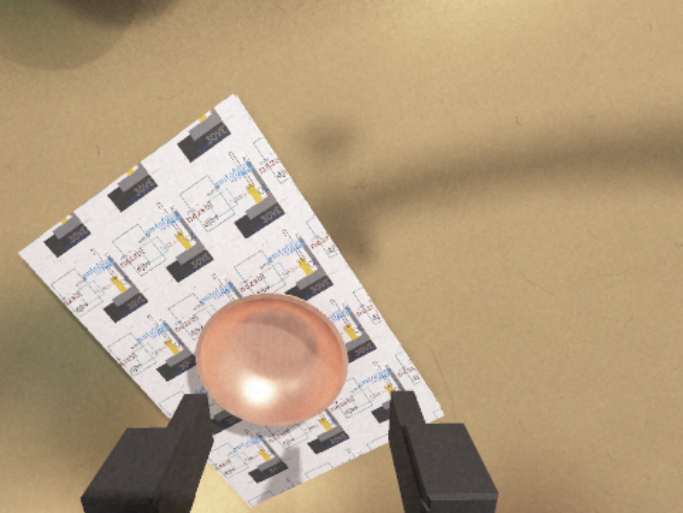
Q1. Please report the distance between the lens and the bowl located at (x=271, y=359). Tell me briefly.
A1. Roughly 23.0 cm.

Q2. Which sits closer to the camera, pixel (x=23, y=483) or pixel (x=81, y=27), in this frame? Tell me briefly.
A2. Pixel (x=81, y=27) is in front.

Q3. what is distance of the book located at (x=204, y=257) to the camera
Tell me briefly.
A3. Maybe 21.0 cm.

